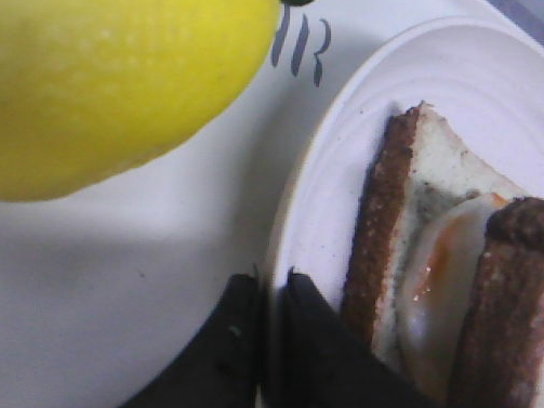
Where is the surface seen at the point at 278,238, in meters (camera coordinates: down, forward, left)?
(0.008, 0.125, -0.002)

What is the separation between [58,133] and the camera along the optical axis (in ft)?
0.280

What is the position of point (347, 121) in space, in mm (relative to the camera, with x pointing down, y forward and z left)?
(-26, 165, -24)

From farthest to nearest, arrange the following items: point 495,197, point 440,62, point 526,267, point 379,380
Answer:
point 440,62 → point 495,197 → point 526,267 → point 379,380

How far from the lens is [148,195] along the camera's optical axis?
0.495 ft

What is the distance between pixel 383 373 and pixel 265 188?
107 mm

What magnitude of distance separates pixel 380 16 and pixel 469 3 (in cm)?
7.8

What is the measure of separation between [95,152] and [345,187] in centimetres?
9.5

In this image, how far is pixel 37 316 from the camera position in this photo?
12.6 cm

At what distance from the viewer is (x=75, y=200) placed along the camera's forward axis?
136 mm

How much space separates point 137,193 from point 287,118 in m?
0.069

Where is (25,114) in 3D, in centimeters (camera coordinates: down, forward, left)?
(-1.4, 8.2, 3.8)

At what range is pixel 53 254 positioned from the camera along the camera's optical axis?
5.14 inches

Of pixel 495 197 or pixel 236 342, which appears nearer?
pixel 236 342

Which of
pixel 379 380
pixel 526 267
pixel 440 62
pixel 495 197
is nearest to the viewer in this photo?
pixel 379 380

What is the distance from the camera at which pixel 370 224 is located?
16.8 centimetres

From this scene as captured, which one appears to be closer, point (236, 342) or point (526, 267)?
point (236, 342)

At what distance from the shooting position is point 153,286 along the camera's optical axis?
0.148m

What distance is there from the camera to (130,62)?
84 mm

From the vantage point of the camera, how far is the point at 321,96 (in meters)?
0.210

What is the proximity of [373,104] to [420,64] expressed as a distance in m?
0.022

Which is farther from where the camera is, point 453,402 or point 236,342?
point 453,402

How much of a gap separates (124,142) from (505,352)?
0.337 feet
